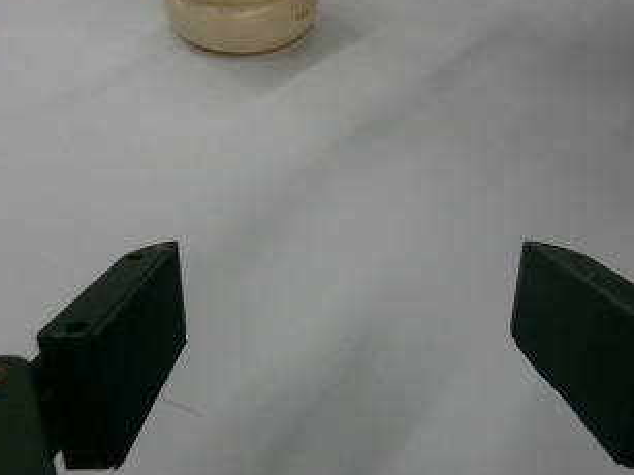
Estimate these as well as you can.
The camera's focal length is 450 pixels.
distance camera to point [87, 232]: 20.4 cm
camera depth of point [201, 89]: 27.2 cm
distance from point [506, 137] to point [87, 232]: 22.8 cm
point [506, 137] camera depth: 25.9 cm
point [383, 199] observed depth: 22.5 cm
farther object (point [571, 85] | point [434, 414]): Point [571, 85]
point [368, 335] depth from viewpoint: 18.0 cm
